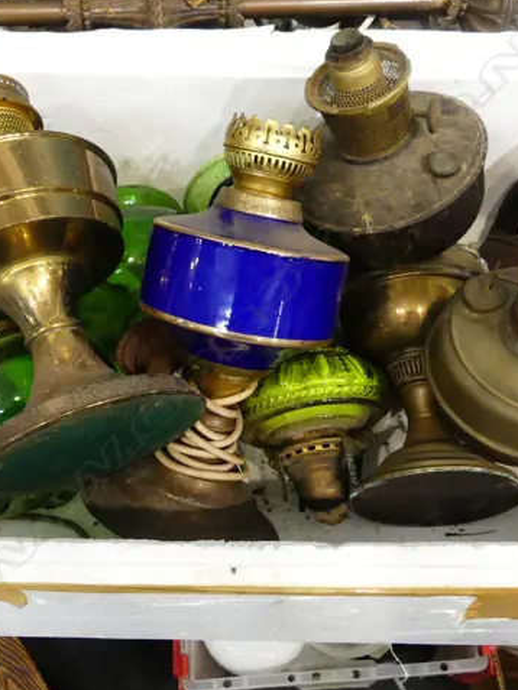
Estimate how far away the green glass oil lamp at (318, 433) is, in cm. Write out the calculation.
Opposite edges: (358, 356), (301, 506)
Real size ~ 11.7 cm
Size in pixels = sqrt((358 - 301)**2 + (506 - 356)**2) = 160 px
Focal length ~ 920 px
Depth = focal length * real size / size in pixels = 920 * 11.7 / 160 = 67.3 cm
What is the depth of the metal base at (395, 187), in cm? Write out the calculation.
Opposite edges: (301, 190), (484, 189)
Real size ~ 13.5 cm
Size in pixels = sqrt((484 - 301)**2 + (190 - 189)**2) = 183 px
Depth = focal length * real size / size in pixels = 920 * 13.5 / 183 = 67.9 cm
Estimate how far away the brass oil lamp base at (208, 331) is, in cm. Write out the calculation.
Opposite edges: (289, 124), (168, 540)
Real size ~ 28.9 cm
Size in pixels = sqrt((289 - 168)**2 + (540 - 124)**2) = 433 px
Depth = focal length * real size / size in pixels = 920 * 28.9 / 433 = 61.4 cm
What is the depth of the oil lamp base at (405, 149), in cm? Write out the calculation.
Opposite edges: (365, 35), (365, 270)
Real size ~ 16.5 cm
Size in pixels = 270 - 35 = 235 px
Depth = focal length * real size / size in pixels = 920 * 16.5 / 235 = 64.6 cm
